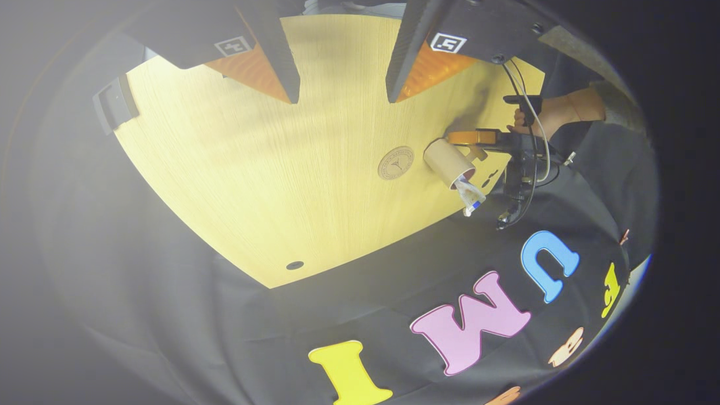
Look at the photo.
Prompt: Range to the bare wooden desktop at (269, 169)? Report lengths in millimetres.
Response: about 270 mm

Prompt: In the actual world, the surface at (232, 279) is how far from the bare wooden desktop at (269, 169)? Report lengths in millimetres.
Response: about 525 mm

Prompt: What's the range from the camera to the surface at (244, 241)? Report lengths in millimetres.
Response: about 366 mm

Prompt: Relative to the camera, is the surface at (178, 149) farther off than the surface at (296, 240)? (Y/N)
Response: N

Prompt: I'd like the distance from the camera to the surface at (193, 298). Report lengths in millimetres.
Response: about 384 mm

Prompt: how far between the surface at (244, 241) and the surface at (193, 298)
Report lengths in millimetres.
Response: about 316 mm

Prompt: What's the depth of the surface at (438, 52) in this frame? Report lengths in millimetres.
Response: about 74 mm

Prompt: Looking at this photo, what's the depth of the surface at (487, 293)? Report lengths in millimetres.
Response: about 560 mm

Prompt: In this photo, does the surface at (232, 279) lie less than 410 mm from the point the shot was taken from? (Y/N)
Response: N

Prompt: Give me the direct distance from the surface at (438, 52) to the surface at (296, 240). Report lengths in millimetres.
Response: about 454 mm

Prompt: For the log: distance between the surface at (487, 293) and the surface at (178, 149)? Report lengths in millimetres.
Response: about 869 mm

